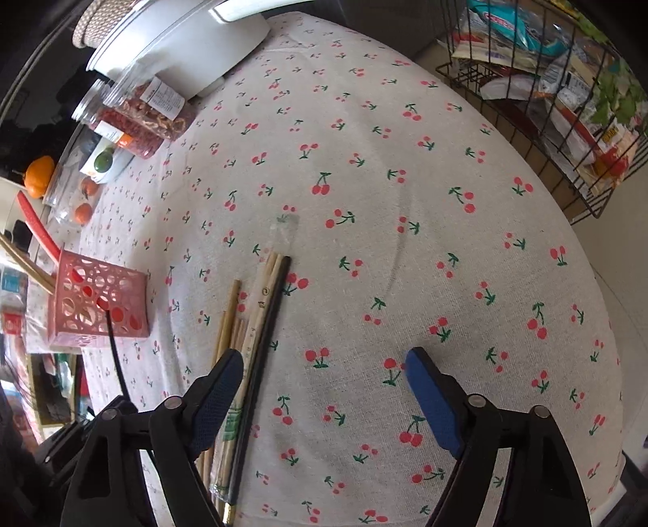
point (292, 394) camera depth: 13.5 centimeters.
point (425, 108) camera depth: 13.3 centimeters.
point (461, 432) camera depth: 6.0 centimeters.
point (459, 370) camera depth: 10.6 centimeters.
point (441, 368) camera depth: 10.9 centimeters.
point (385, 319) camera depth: 12.5 centimeters.
